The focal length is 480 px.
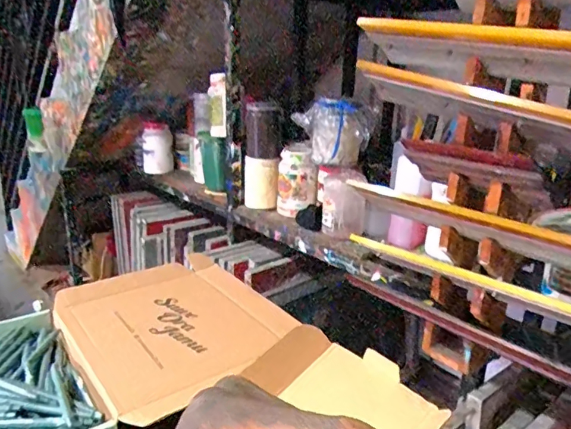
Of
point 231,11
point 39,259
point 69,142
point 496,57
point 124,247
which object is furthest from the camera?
point 39,259

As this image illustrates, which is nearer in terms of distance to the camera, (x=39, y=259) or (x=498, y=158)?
(x=498, y=158)

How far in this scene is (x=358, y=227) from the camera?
1017 mm

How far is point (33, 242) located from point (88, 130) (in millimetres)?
819

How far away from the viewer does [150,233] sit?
137.0cm

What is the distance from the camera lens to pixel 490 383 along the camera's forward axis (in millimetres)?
773

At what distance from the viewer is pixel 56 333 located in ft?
2.336

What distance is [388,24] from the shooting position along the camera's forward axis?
636 mm

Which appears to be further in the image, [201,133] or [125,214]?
[125,214]

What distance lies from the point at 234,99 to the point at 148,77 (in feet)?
1.073

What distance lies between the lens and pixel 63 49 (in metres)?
1.168

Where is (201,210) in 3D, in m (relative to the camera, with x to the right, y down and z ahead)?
(-0.235, -0.011, 1.337)

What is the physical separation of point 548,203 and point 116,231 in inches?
54.67

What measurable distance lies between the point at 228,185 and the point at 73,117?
20.93 inches

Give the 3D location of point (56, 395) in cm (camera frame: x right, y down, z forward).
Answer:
(-27.7, 21.9, 57.6)

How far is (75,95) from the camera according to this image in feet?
4.204

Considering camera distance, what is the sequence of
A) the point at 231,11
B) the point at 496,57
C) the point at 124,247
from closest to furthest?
1. the point at 496,57
2. the point at 231,11
3. the point at 124,247

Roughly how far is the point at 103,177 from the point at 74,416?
46.22 inches

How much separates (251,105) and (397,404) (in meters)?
0.780

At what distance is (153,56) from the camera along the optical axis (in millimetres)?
1230

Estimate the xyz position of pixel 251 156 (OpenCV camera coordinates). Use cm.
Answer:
(-8.3, -14.3, 117.7)

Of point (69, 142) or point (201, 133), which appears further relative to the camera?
point (69, 142)

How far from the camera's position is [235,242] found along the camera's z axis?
1.226 meters
